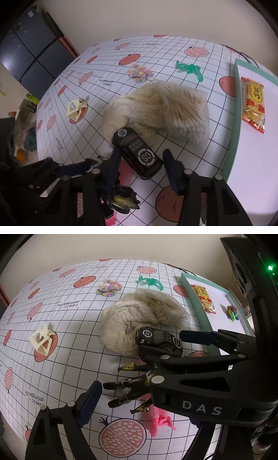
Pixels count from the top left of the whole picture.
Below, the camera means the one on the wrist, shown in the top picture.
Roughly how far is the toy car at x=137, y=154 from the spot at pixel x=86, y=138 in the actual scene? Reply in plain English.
Somewhere around 13.6 cm.
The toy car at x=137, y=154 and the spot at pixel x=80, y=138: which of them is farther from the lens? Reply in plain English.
Farther: the spot at pixel x=80, y=138
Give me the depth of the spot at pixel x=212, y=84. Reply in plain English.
Estimated at 16.2 cm.
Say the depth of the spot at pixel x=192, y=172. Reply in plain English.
Roughly 6.7 cm from the viewpoint.
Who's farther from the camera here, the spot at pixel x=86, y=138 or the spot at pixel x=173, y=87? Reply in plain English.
It's the spot at pixel x=86, y=138.
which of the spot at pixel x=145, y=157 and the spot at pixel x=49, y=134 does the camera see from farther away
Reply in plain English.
My answer is the spot at pixel x=49, y=134.
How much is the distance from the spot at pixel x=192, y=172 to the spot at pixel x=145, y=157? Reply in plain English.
My estimate is 5.2 cm.
